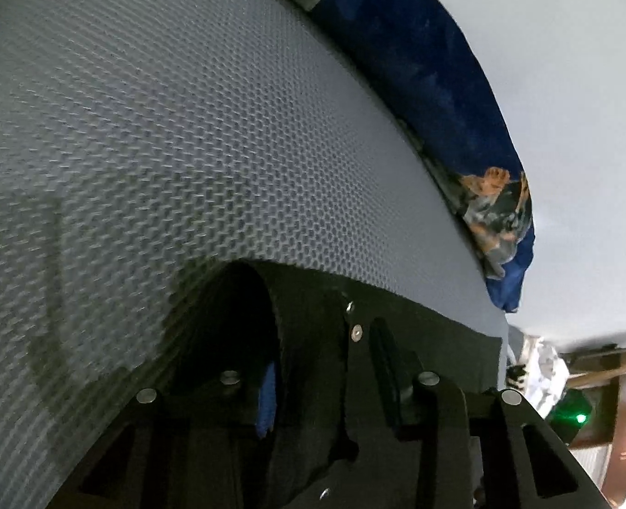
[request] what depth is the spot at (268, 58) at
[reply] Approx. 150 mm.
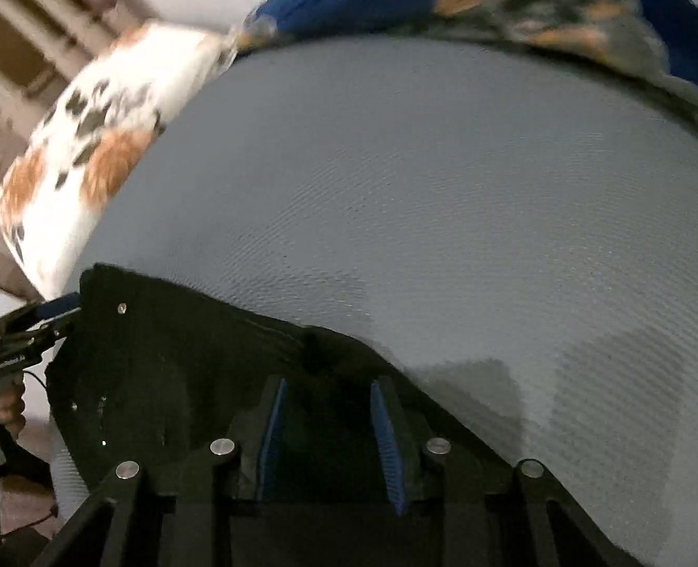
[request] what depth is the spot at (81, 349) at
[reply] Approx. 242 mm.
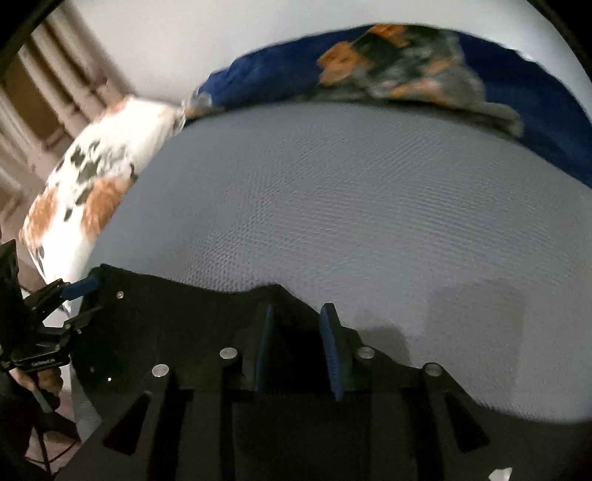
[request] what depth is the spot at (209, 106) at
[reply] Approx. 395 mm.
